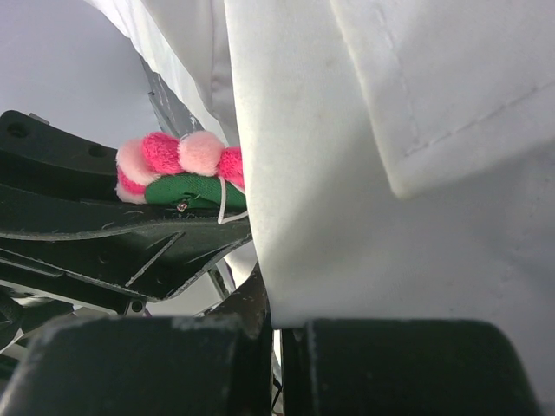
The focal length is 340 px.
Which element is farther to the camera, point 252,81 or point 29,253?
point 29,253

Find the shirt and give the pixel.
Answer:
(390, 217)

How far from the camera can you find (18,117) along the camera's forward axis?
149 millimetres

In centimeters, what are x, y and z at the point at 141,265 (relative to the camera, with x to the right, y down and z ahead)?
(-6.6, 2.6, 16.1)

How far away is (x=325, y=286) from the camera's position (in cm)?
8.5

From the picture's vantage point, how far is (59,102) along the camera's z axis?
1.884 ft

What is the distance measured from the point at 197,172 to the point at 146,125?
651 mm

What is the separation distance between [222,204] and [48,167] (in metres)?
0.09

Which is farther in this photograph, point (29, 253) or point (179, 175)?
point (29, 253)

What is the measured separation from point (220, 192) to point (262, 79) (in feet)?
0.18

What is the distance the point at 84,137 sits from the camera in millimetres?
641

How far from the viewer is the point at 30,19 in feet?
1.56

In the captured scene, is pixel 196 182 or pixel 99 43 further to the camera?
pixel 99 43

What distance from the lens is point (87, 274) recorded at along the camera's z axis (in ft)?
0.51

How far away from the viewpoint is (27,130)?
150 mm

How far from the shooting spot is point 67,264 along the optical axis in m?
0.15

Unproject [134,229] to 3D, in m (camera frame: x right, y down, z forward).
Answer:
(-0.059, 0.007, 0.136)
